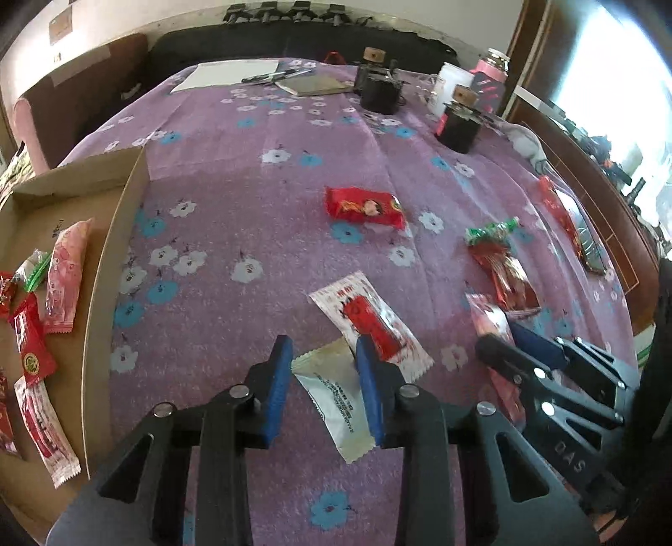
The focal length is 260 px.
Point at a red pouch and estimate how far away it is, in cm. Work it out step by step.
Position in the image: (355, 205)
Opposite edges: (325, 200), (402, 212)
Apparent span = √((402 − 325)² + (212 − 200)²) = 78 px
Real span ≈ 5.7 cm
Depth = focal length × real span / apparent span = 260 × 5.7 / 78 = 19.0 cm
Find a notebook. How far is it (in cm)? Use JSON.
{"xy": [302, 86], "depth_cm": 34.0}
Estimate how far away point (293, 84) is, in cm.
34.2
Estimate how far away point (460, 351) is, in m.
0.144
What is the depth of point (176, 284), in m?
0.142
